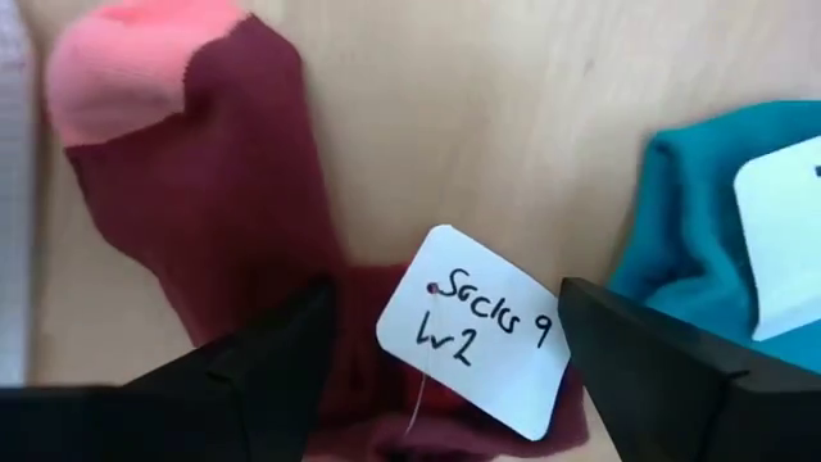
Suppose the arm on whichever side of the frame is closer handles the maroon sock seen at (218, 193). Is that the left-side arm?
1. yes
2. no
1
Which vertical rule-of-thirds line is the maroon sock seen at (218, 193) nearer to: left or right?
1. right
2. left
2
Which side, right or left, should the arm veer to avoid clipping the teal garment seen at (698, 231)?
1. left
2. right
1
